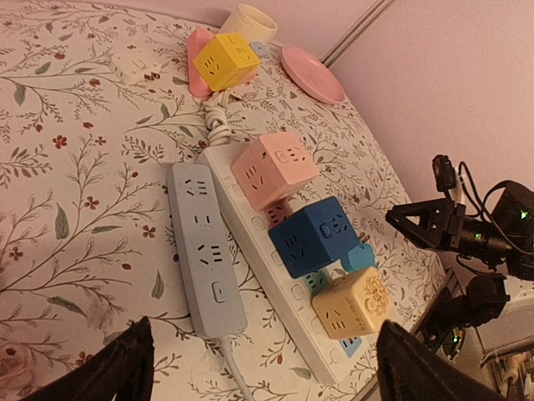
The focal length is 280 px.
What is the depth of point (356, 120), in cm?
70.7
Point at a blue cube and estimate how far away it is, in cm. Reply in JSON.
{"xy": [315, 236], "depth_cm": 25.6}
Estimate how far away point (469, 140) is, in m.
0.579
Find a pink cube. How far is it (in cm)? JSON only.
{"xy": [275, 166], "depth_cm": 26.9}
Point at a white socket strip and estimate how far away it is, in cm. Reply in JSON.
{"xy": [330, 358], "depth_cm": 26.0}
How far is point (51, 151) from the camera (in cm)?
22.7
